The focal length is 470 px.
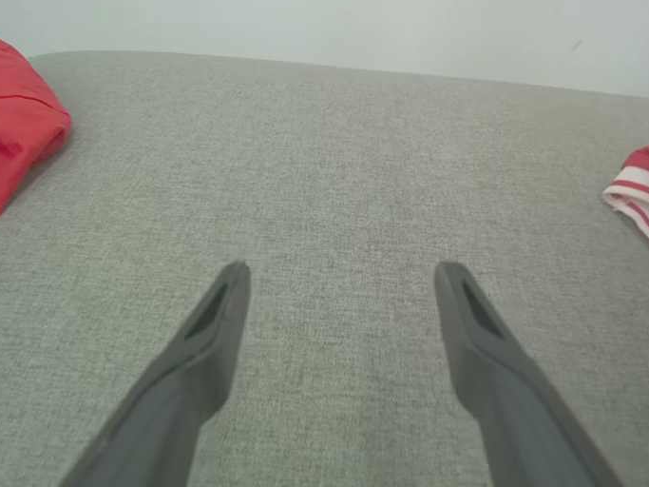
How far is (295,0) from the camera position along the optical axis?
546 millimetres

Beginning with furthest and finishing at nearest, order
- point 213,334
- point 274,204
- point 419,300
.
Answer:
1. point 274,204
2. point 419,300
3. point 213,334

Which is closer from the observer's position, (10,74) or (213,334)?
(213,334)

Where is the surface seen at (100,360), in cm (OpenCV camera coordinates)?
(-8.2, 4.3, 16.9)

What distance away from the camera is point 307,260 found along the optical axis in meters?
0.206

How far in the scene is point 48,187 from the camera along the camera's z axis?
242mm

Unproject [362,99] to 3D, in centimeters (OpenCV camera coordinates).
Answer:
(2.7, -10.3, 33.8)

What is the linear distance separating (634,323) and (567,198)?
8.3 cm

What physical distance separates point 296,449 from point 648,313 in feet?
0.513

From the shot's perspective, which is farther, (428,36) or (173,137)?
(428,36)

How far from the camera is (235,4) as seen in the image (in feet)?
1.815

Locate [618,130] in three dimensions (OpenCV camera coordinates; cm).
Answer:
(20.6, -7.9, 32.1)

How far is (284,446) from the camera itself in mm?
150

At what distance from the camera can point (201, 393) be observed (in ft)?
0.270

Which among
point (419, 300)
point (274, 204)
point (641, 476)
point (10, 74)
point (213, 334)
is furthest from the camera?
point (10, 74)

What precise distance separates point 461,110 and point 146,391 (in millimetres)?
307

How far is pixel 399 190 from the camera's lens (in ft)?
0.800

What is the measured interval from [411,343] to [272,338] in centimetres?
5.4

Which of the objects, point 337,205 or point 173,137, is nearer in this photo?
point 337,205

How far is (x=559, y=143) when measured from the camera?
295mm

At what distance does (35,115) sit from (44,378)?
0.533 feet

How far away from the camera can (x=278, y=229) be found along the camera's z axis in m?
0.220

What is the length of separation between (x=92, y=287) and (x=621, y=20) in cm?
61.6
